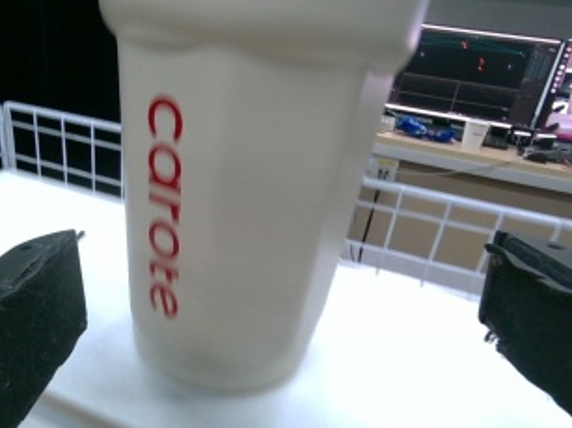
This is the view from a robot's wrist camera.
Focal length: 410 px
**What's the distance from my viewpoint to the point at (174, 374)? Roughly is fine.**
It's 0.13 m away.

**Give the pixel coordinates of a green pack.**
I don't see any green pack in this image.

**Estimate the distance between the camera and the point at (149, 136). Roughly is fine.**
Somewhere near 0.10 m.

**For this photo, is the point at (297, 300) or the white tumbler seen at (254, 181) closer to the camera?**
The white tumbler seen at (254, 181) is closer to the camera.

